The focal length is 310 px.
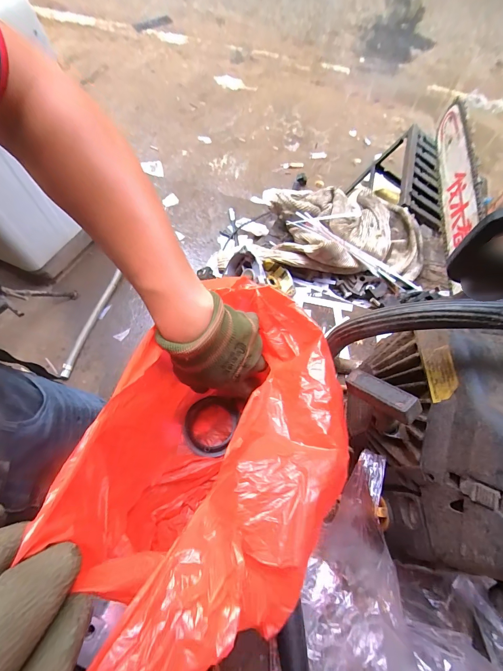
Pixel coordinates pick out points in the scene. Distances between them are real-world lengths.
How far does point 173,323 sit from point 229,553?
0.584 ft

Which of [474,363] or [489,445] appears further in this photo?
[474,363]

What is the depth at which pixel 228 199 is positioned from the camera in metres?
1.816

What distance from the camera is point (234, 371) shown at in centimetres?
32.5

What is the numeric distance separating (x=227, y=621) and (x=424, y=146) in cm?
125.9

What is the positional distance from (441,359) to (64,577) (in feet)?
1.012

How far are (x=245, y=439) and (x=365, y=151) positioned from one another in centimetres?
252.6

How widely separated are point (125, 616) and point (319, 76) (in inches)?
117.24

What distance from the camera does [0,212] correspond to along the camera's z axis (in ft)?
4.004

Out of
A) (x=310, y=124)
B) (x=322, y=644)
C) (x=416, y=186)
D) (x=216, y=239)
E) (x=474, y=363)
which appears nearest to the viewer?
(x=474, y=363)

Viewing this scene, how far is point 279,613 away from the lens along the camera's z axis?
208 millimetres

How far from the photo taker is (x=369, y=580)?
335mm

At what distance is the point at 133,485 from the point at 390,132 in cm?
283.9

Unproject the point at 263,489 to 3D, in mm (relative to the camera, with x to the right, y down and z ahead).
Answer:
(9, 115, 230)

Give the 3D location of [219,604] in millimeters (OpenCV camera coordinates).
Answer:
(-14, 120, 137)

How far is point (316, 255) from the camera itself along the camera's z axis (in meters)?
0.488

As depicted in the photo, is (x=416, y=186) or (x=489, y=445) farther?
(x=416, y=186)

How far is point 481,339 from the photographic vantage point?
0.281 m

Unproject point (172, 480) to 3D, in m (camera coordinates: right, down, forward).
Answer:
(-0.093, 0.170, 0.362)

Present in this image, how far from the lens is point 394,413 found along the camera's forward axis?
258 mm

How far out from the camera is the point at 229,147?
89.13 inches

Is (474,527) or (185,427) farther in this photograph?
(185,427)

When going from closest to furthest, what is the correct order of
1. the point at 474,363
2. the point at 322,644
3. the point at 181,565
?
the point at 181,565, the point at 474,363, the point at 322,644
